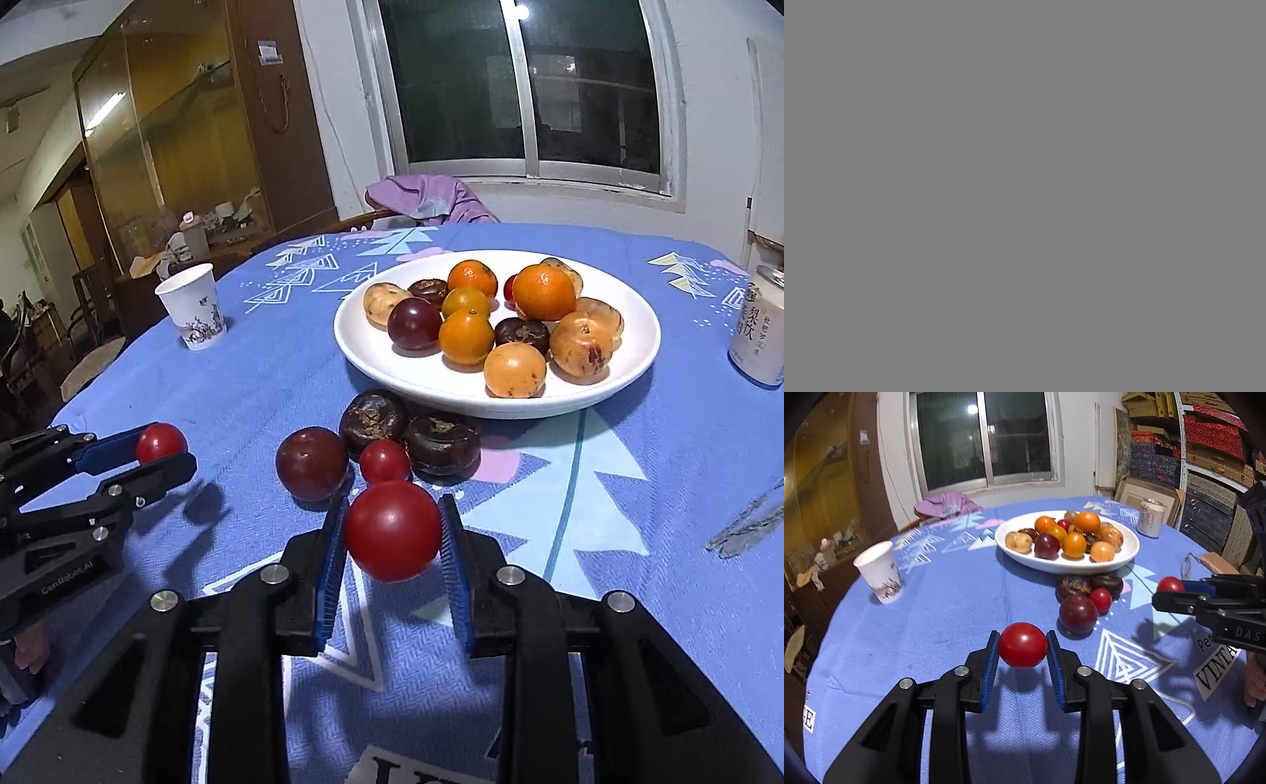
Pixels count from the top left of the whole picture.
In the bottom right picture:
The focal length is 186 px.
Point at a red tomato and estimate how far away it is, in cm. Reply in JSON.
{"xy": [1023, 645], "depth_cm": 10.3}
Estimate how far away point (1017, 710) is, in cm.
12.6
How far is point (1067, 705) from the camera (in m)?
0.063
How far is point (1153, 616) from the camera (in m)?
0.185
